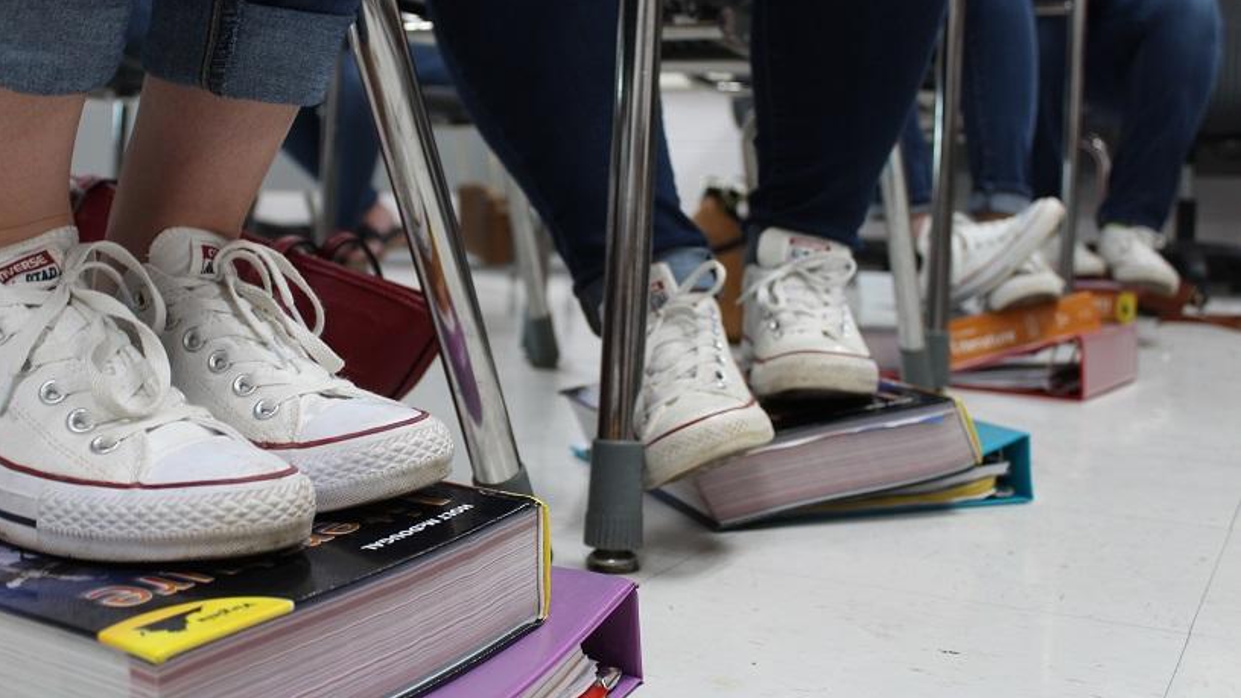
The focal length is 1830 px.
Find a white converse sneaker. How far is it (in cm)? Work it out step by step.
Location: (283, 374)
Opposite edges: (152, 247), (411, 490)
Size in pixels = √((411 - 152)² + (490 - 247)²) = 355 px
Real size ≈ 20.5 cm
Depth = focal length · real size / size in pixels = 1830 · 20.5 / 355 = 105.7 cm
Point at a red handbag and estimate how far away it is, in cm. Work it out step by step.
Location: (345, 297)
Opposite edges: (75, 184), (437, 352)
Size in pixels = √((437 - 75)² + (352 - 184)²) = 399 px
Real size ≈ 28.5 cm
Depth = focal length · real size / size in pixels = 1830 · 28.5 / 399 = 130.7 cm
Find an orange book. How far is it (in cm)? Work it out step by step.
Location: (1022, 329)
Opposite edges: (951, 347), (1100, 309)
Size in pixels = √((1100 - 951)² + (347 - 309)²) = 154 px
Real size ≈ 19.8 cm
Depth = focal length · real size / size in pixels = 1830 · 19.8 / 154 = 235.3 cm
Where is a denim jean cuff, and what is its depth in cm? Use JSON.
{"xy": [6, 29], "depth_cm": 93.9}
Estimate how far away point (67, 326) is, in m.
0.992
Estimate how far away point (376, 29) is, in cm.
127.2
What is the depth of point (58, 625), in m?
0.864
